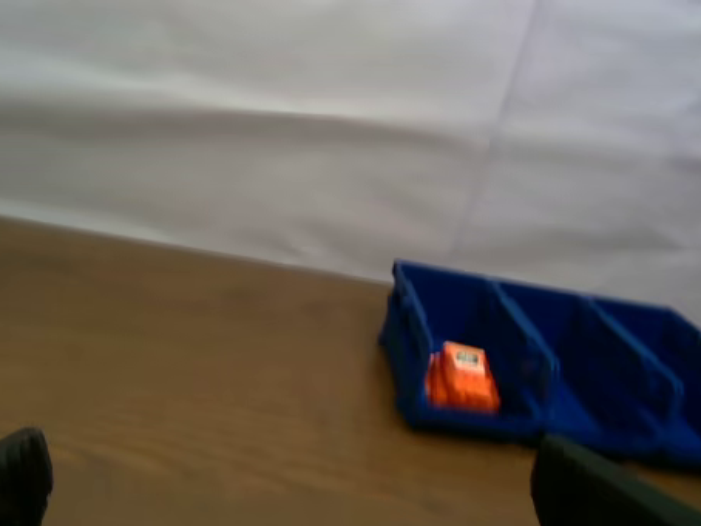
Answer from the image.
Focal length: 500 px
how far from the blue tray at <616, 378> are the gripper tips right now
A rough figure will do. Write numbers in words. Forty-four centimetres.
